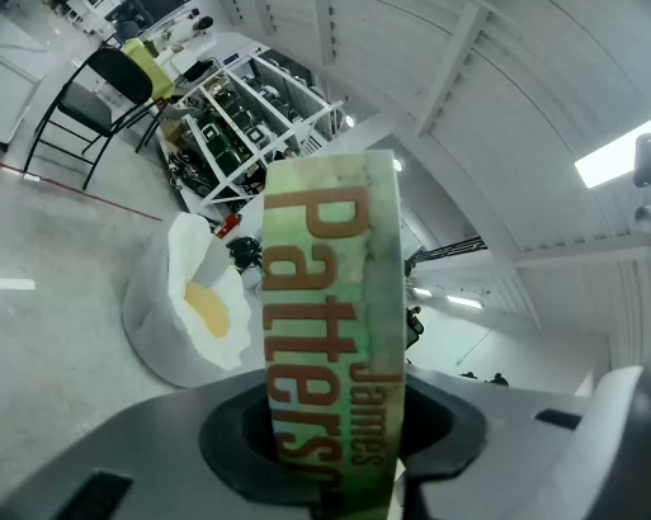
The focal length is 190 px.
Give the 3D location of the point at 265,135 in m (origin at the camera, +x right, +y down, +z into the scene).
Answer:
(-0.671, -1.378, 1.889)

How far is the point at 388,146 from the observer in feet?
24.092

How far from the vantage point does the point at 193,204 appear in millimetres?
1879

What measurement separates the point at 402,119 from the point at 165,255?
2950 millimetres

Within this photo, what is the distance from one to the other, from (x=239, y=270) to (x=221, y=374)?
58.88 inches

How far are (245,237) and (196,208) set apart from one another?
2.050 feet

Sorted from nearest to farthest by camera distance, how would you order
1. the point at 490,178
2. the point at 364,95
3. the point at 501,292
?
the point at 490,178 → the point at 364,95 → the point at 501,292

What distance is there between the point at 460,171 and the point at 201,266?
114.77 inches

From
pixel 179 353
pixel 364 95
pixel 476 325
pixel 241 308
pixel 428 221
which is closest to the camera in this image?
pixel 179 353

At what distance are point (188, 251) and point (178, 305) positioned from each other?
382 mm

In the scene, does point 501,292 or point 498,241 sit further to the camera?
point 501,292

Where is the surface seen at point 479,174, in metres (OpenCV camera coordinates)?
(1.855, -1.081, 1.836)

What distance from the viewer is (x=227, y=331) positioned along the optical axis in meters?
1.053

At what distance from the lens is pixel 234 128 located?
5.985ft

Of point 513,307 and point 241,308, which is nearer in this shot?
point 241,308

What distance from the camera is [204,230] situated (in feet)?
3.482

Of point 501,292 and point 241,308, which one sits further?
point 501,292

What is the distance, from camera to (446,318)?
13.657ft

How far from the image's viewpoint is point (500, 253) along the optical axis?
1.937 meters

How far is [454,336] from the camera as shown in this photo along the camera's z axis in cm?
341.1

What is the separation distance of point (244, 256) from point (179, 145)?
197.0cm

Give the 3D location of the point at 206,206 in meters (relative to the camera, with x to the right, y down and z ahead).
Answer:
(-1.476, -0.672, 2.158)

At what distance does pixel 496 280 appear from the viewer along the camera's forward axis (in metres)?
2.573
